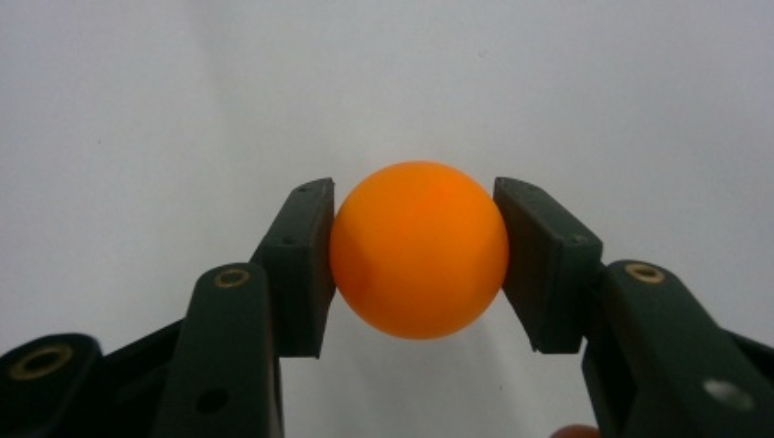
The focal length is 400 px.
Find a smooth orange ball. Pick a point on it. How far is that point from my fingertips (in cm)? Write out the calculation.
Where the fingertips would meet: at (417, 241), depth ~ 11.2 cm
Smooth orange ball: at (417, 232), depth ~ 8.6 cm
Ahead = object depth - fingertip depth = 8.6 - 11.2 = -2.6 cm
Right of the fingertips ~ -0.2 cm
Down from the fingertips ~ -0.4 cm
Straight-line distance = sqrt(ahead**2 + right**2 + down**2) = sqrt((-2.6)**2 + (-0.2)**2 + (-0.4)**2) = 2.6 cm
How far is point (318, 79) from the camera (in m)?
0.184
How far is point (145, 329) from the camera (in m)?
0.166
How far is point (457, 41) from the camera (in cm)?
18.0
